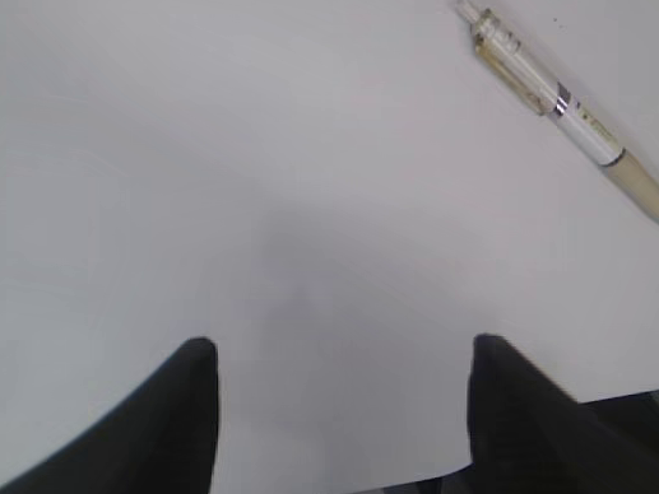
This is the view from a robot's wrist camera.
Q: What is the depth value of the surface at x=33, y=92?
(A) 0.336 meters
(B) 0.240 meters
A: B
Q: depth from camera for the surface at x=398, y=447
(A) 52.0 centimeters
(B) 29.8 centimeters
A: B
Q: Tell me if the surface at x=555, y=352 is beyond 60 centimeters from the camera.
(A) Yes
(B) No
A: B
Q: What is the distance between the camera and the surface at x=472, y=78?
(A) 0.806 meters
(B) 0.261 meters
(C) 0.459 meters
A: B
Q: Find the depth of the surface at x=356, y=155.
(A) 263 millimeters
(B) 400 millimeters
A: A
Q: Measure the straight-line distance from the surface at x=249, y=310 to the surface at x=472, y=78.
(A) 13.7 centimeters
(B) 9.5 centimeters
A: A
